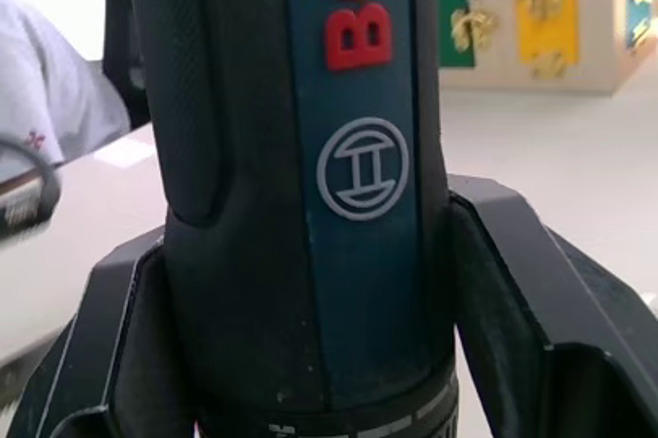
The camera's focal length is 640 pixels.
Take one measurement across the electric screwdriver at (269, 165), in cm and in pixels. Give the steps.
Real size: about 3.3 cm
Opposite edges: (162, 171), (442, 158)
Size in the image = sqrt((442 - 162)^2 + (171 - 158)^2) = 280 px
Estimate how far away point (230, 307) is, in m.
0.075
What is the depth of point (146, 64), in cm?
7.3
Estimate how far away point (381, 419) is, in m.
0.080
